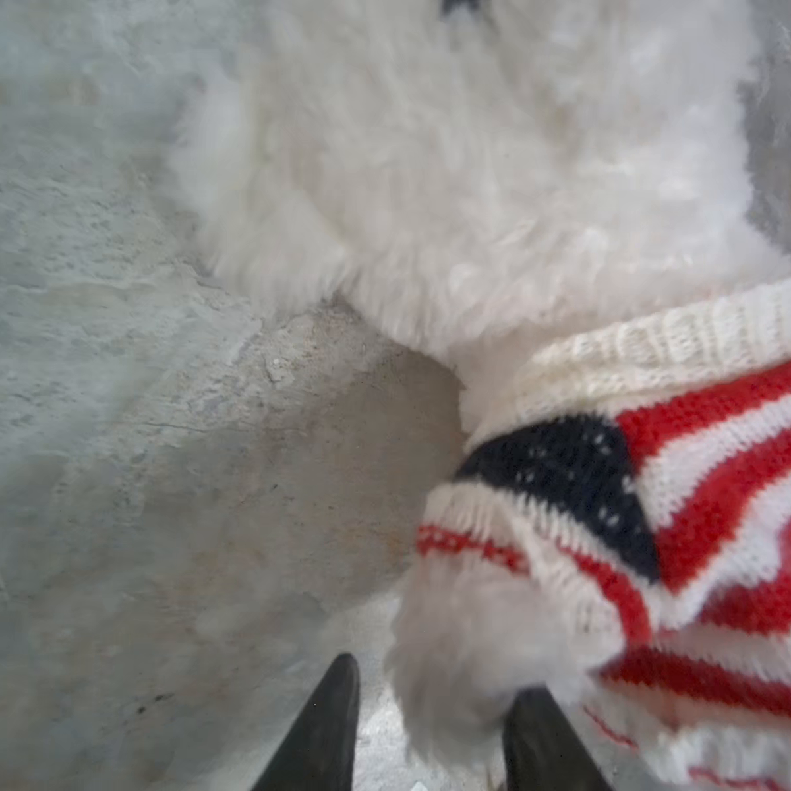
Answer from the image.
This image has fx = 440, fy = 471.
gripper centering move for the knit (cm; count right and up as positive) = [+5.6, +4.1]
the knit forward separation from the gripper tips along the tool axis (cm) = 1.0
